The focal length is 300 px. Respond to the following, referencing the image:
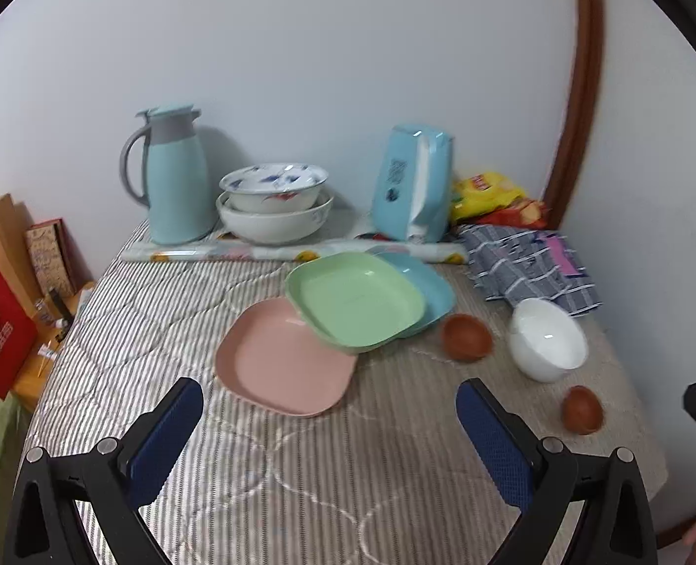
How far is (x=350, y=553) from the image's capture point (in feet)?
0.579

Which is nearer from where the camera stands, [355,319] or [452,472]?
[452,472]

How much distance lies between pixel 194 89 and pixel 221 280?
0.377m

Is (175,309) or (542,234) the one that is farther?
(542,234)

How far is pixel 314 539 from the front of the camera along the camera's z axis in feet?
0.607

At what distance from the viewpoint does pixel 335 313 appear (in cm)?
34.7

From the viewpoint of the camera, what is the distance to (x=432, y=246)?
0.491m

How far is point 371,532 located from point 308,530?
54 millimetres

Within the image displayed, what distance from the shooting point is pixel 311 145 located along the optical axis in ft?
1.792

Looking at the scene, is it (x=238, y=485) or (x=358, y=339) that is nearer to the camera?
(x=238, y=485)

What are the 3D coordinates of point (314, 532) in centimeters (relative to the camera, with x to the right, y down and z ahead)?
(-2.5, 21.0, 19.0)

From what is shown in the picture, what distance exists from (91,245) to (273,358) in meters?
0.655

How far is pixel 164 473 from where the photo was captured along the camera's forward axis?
0.067 m

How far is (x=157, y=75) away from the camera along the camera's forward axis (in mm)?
392

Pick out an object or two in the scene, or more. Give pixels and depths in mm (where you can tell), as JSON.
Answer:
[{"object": "rolled mat", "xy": [286, 252], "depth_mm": 456}, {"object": "teal thermos jug", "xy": [175, 176], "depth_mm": 409}, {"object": "blue plate", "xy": [427, 284]}, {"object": "blue kettle", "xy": [415, 183], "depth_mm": 462}, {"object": "pink plate", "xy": [284, 358], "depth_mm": 325}, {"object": "green plate", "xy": [354, 300], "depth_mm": 366}]

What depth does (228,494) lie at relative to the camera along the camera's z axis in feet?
0.671

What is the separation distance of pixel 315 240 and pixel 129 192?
329mm

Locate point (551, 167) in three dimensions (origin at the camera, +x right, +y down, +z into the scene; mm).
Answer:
(534, -303, 620)
